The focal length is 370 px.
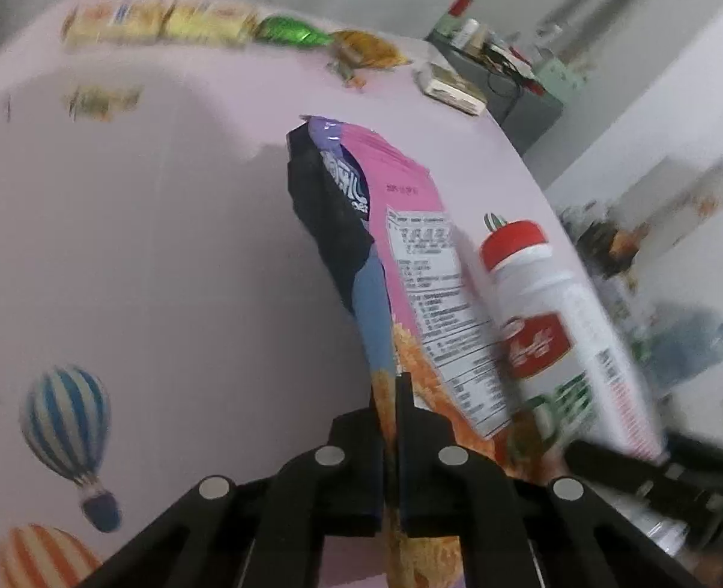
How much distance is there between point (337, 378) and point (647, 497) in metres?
0.139

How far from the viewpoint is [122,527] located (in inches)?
3.51

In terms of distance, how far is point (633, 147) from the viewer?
113.7 centimetres

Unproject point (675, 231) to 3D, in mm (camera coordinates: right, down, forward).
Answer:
(1297, -267, 1111)

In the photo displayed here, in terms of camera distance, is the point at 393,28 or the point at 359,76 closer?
the point at 359,76

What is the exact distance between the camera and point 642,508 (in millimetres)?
91

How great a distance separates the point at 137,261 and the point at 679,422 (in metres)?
1.978

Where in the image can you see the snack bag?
(391,285)

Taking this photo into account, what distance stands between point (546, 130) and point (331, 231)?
1.492m

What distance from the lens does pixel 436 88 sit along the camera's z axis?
1.168 feet

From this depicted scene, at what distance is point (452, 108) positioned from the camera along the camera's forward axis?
1.241 ft

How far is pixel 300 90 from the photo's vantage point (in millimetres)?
264

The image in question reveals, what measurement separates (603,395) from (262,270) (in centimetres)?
16.2

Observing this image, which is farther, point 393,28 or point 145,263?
point 393,28

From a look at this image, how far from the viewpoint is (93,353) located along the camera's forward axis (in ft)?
0.379

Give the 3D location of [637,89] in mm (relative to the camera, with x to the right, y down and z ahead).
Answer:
(955, -734, 880)

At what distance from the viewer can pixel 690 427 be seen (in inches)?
44.39

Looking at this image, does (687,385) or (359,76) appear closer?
(359,76)
